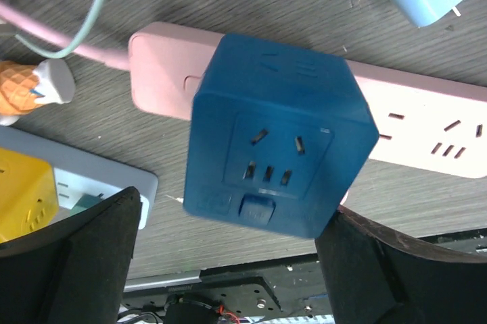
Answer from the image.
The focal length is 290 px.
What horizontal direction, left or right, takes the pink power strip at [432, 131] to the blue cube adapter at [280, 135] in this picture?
left
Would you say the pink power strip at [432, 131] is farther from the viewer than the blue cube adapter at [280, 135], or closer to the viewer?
farther
